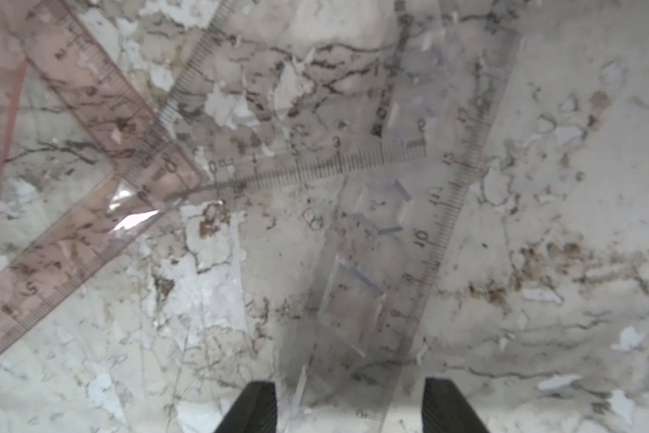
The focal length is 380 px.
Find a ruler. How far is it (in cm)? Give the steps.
Pixel: (346, 354)
Edges: (327, 240), (438, 273)
Size in the image = √((438 - 327)² + (273 - 240)²) = 116 px
True size ≈ 3.0 cm
Distance from the camera = focal length · true size / size in the image = 380 · 3.0 / 116 = 9.8 cm
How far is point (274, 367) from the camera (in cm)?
10.5
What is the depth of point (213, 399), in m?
0.107
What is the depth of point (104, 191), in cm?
9.5
